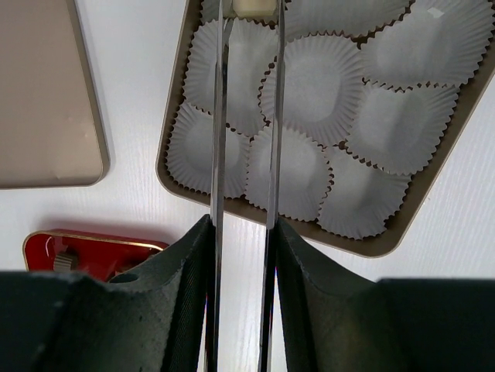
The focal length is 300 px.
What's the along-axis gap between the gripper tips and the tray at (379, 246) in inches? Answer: 1.1
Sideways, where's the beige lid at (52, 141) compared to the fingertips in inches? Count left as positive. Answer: 7.0
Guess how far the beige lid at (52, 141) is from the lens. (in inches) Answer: 10.9
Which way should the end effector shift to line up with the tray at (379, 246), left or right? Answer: right
